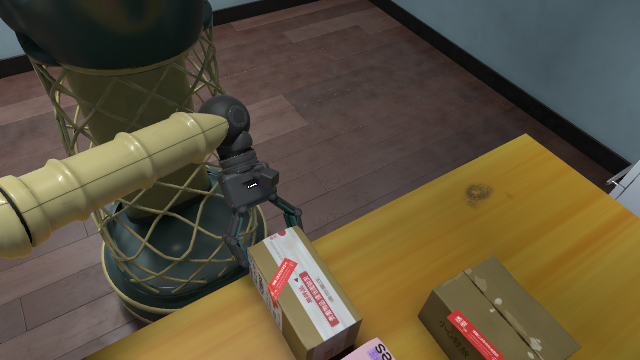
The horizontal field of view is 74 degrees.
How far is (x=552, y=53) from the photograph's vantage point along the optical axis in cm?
210.7

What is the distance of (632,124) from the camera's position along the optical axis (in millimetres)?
1918

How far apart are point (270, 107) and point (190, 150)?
1659 mm

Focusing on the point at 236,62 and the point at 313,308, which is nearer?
the point at 313,308

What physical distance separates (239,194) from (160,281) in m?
0.775

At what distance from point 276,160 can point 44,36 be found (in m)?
1.287

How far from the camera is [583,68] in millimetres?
2008

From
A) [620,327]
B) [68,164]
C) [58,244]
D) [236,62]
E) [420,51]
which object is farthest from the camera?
[420,51]

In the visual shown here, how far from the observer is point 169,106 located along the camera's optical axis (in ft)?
3.923

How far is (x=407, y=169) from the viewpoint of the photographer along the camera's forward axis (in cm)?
200.7

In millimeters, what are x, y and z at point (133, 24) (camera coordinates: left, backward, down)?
(319, -731, -266)

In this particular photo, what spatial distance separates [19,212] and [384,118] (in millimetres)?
1936

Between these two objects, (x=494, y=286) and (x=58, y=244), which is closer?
(x=494, y=286)

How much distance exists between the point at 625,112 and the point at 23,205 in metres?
2.265

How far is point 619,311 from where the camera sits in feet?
2.504

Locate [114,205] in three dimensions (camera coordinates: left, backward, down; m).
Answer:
(0.710, -1.475, 0.088)

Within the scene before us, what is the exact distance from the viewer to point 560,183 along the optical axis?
3.164 ft

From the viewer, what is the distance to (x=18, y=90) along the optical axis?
2.209m

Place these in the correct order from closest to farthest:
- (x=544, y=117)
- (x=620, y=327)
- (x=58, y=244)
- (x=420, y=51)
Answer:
1. (x=620, y=327)
2. (x=58, y=244)
3. (x=544, y=117)
4. (x=420, y=51)

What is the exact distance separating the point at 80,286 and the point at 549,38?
2.321 metres

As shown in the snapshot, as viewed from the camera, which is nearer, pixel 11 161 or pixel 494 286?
pixel 494 286

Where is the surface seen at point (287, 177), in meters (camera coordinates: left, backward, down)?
(0.147, -1.927, -0.011)

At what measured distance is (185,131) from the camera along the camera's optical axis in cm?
61.6
